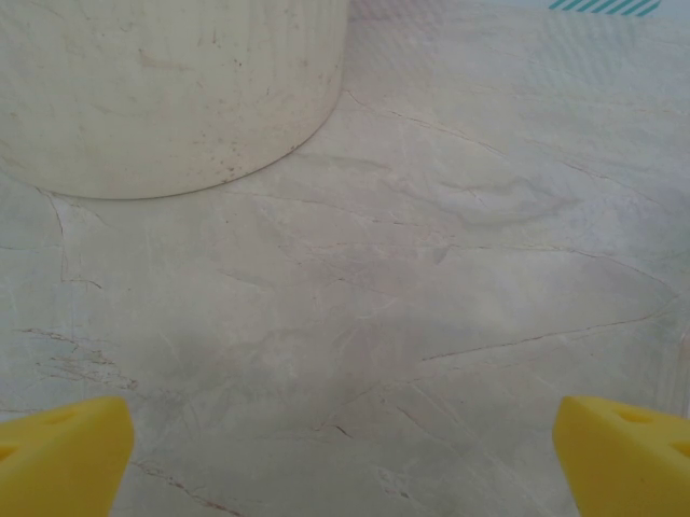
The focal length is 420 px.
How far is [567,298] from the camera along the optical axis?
0.584 ft

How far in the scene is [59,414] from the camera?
3.19 inches

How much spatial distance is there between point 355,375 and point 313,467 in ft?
0.114

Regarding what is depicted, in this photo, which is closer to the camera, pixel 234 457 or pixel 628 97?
pixel 234 457

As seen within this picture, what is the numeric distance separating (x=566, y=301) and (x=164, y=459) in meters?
0.165

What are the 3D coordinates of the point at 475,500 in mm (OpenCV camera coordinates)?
(43, 75, 132)

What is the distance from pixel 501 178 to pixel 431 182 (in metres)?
0.038

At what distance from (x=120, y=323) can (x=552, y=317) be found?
174 millimetres

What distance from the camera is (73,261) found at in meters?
0.184

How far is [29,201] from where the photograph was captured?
20.5 centimetres

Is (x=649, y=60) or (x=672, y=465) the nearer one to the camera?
(x=672, y=465)

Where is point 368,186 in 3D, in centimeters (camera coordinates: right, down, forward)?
(1.5, -3.7, 21.7)

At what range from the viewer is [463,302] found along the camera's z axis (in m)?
0.176

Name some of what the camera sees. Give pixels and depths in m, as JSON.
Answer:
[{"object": "bin", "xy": [162, 86], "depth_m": 0.161}, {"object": "marble-patterned table", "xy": [431, 269], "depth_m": 0.186}]

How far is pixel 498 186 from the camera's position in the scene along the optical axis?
0.219m

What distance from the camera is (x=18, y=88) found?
0.508 ft

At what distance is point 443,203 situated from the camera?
0.211 metres
